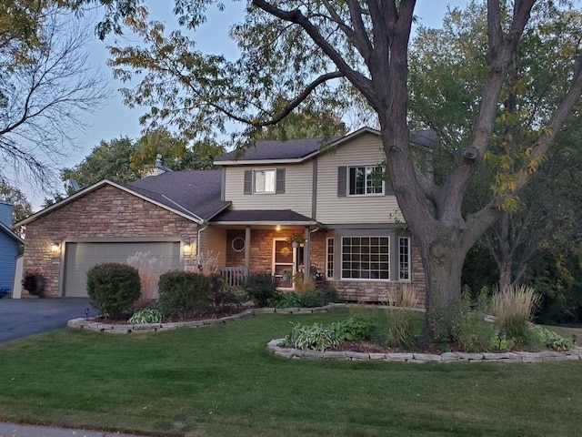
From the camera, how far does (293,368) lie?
22.9ft

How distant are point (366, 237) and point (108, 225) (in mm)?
8909

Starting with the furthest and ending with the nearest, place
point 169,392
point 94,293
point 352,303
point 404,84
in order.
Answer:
point 352,303 > point 94,293 > point 404,84 > point 169,392

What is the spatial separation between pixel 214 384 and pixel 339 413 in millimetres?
1846

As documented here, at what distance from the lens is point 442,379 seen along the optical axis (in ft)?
20.6

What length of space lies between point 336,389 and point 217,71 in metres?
7.89

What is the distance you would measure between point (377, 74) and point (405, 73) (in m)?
0.55

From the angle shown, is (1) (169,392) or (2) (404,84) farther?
(2) (404,84)

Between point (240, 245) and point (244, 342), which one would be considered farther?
point (240, 245)

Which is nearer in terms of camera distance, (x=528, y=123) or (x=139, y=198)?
(x=528, y=123)

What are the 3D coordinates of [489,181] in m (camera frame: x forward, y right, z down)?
(12.70, 5.03, -0.93)

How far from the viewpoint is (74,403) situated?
17.3 feet

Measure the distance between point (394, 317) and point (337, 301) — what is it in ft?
27.9

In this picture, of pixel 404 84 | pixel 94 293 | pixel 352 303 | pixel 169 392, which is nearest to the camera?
pixel 169 392

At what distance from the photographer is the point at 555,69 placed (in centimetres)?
1154

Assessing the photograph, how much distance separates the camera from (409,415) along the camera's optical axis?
4891 mm

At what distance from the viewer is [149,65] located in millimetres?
11422

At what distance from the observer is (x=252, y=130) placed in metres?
11.9

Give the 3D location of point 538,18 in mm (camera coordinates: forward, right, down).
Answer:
(11062, 5468, -4404)

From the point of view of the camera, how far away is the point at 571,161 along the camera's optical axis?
12242 mm

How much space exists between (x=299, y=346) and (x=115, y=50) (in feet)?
25.9

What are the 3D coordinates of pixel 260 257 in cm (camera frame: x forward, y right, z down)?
(1819, -111, 140)

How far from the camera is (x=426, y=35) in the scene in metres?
22.9
